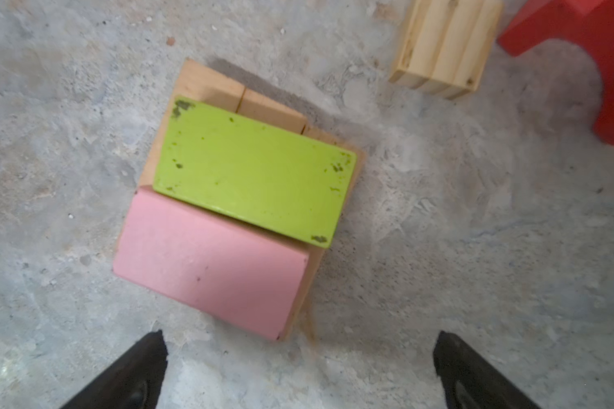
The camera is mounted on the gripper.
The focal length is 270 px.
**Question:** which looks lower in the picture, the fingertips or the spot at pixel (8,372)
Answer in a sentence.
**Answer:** In the picture, the spot at pixel (8,372) appears lower than the fingertips.

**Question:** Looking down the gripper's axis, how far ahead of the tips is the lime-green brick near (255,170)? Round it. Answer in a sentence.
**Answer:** The gripper's remaining advance to be level with the lime-green brick near (255,170) is 0.02 m.

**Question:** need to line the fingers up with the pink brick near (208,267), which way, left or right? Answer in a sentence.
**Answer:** For alignment with the pink brick near (208,267), the direction of travel is left.

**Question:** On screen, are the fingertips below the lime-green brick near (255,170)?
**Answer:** Yes.

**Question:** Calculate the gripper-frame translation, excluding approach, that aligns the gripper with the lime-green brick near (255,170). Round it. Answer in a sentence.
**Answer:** To line the gripper up with the lime-green brick near (255,170), it should move 0.01 m left and 0.05 m up.

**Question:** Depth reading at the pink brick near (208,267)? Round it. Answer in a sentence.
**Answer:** In camera coordinates, the pink brick near (208,267) has a depth of 0.09 m.

